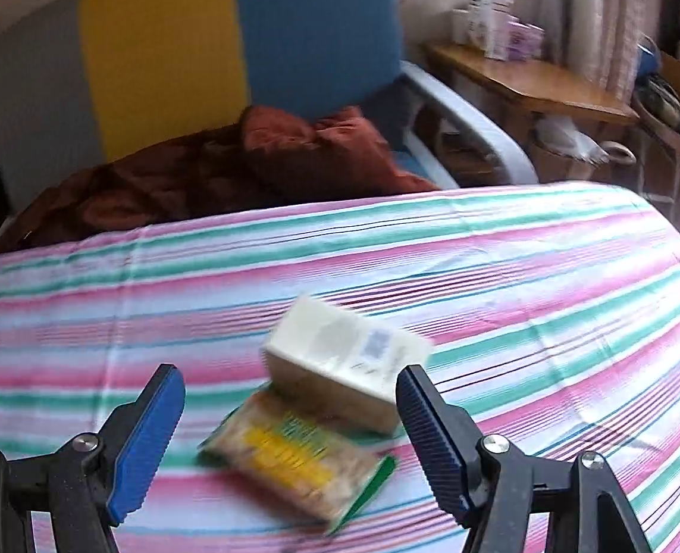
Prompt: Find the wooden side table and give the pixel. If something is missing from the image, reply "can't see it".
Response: (535,83)

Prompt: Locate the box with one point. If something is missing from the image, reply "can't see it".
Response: (345,361)

